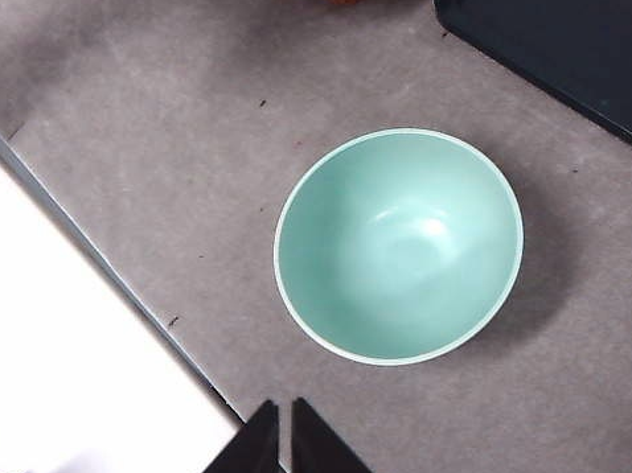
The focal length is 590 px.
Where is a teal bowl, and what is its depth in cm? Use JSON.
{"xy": [398, 242], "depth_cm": 33.9}
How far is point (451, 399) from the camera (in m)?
0.312
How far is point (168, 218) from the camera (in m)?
0.404
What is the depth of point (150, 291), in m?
0.393
